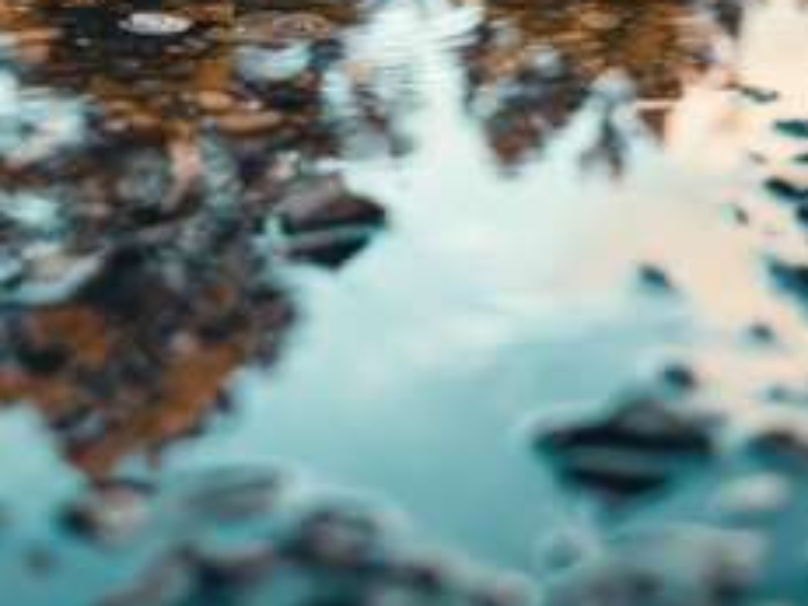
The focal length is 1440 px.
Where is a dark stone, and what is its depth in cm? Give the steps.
Pixel: (627, 446)
Edges: (554, 457), (708, 436)
Size in pixels = sqrt((708 - 554)^2 + (457 - 436)^2) = 155 px
Real size: about 2.8 cm
Distance = focal length * real size / size in pixels = 1440 * 2.8 / 155 = 26.0 cm
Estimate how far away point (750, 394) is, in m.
0.27
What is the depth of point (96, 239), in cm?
32.1
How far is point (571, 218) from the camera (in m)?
0.33
